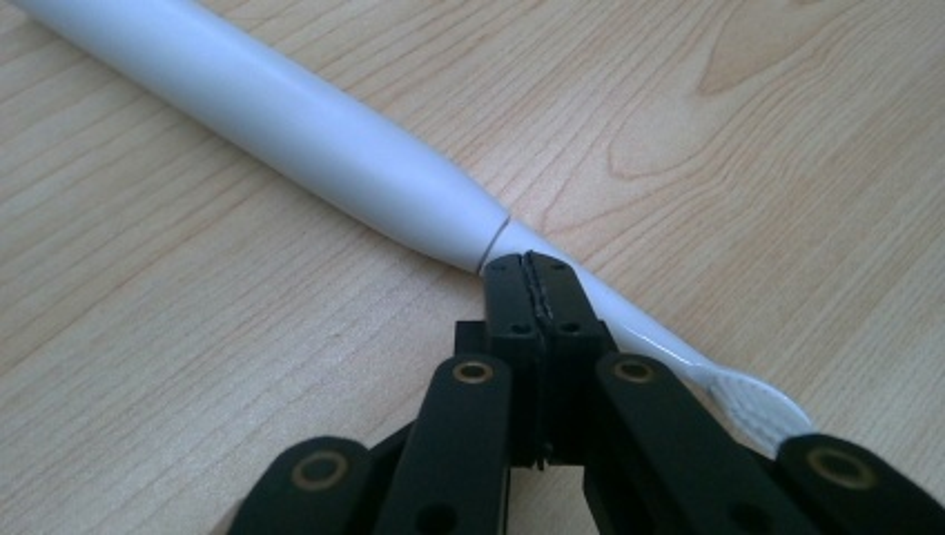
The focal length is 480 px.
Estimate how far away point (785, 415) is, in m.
0.096
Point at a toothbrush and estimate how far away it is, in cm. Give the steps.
Position in the image: (270, 105)
Opposite edges: (398, 239), (446, 162)
Apparent size = sqrt((446 - 398)**2 + (239 - 162)**2) = 91 px
Physical size ~ 2.2 cm
Depth = focal length * physical size / apparent size = 480 * 2.2 / 91 = 11.6 cm
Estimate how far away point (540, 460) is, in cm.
8.0
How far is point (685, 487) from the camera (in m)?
0.050
